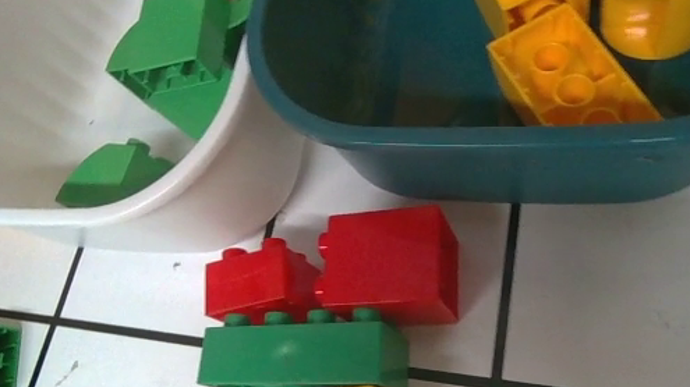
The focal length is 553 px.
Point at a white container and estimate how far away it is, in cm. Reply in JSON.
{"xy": [159, 214], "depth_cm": 18.0}
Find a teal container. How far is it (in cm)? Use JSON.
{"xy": [549, 159], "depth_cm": 14.2}
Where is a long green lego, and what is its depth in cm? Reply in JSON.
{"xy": [305, 354], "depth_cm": 17.1}
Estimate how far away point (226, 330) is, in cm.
18.3
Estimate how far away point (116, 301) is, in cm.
24.1
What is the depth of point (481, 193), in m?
0.18
